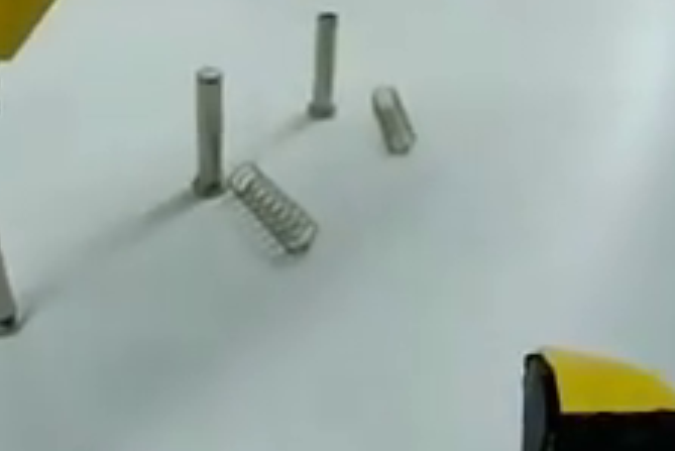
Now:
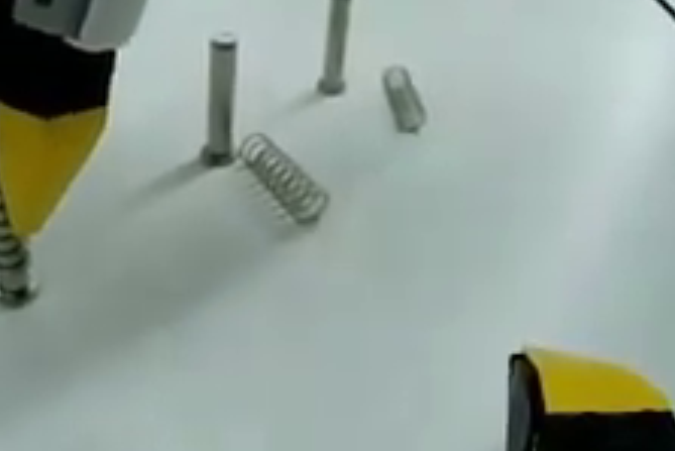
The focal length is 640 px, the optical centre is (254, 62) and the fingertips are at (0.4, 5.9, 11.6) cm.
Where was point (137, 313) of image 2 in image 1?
[130, 343]
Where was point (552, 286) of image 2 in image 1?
[548, 302]
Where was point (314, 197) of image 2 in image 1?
[304, 226]
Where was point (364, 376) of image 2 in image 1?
[360, 400]
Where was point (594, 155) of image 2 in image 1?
[593, 163]
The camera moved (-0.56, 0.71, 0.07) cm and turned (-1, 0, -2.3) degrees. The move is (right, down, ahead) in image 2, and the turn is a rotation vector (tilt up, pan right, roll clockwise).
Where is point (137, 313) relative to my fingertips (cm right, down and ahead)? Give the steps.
Match in image 1: (130, 343)
Lens distortion: too large to triangulate
Depth by eye ≈ 19.8 cm
Right of the camera ≈ -3.9 cm
Down from the camera ≈ 8.3 cm
From the fingertips = (right, down, depth) − fingertips = (-3.9, 8.3, 19.8) − (0.4, 5.9, 11.6) = (-4.3, 2.4, 8.2) cm
Between the fingers? no
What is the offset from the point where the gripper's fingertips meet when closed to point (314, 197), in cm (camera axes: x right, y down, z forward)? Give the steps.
Match in image 1: (304, 226)
Lens distortion: too large to triangulate
Depth by eye ≈ 25.4 cm
Right of the camera = (x − centre x) × depth / focal length = (314 − 254) × 25.4 / 640 = 2.4 cm
Down from the camera = (y − centre y) × depth / focal length = (197 − 62) × 25.4 / 640 = 5.4 cm
From the fingertips = (right, down, depth) − fingertips = (2.4, 5.4, 25.4) − (0.4, 5.9, 11.6) = (2.0, -0.5, 13.8) cm
Between the fingers? no
